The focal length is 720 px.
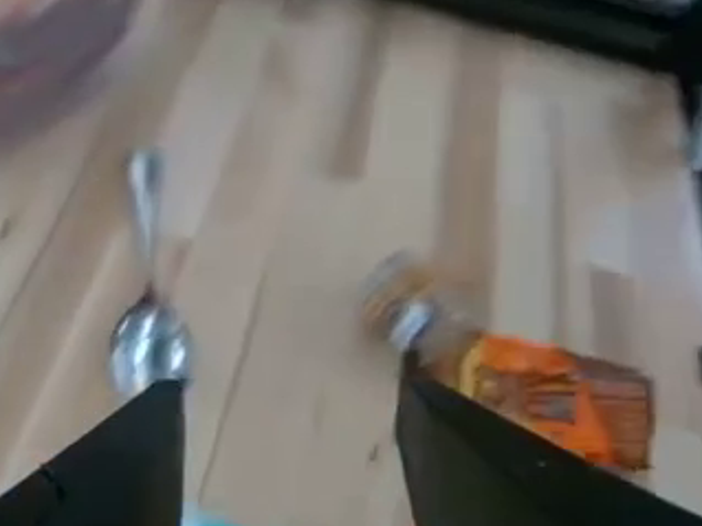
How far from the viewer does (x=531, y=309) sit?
43.9 cm

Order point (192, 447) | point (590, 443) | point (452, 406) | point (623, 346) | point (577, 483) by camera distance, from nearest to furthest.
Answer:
point (577, 483) < point (452, 406) < point (192, 447) < point (590, 443) < point (623, 346)

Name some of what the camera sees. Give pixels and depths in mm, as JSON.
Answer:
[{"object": "small spice jar", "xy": [403, 318], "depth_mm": 375}]

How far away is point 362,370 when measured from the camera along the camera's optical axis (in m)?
0.383

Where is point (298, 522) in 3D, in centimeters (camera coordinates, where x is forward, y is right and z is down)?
(32.4, -2.5, 12.0)

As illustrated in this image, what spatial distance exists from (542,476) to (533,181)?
17.88 inches

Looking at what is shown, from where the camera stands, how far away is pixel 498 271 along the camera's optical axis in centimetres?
45.2

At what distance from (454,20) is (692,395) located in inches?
13.60

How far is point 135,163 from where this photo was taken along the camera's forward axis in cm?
42.8

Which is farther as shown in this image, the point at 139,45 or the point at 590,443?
the point at 139,45

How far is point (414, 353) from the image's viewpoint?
386mm

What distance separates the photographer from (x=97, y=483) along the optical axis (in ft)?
0.219

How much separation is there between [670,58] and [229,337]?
455mm

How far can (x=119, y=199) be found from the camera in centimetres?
41.2

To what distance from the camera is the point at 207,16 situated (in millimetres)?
540

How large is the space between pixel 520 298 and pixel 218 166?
20.0 centimetres

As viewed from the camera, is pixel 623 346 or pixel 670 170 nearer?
pixel 623 346

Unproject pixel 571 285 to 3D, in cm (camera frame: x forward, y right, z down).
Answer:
(46.0, 13.1, 1.4)
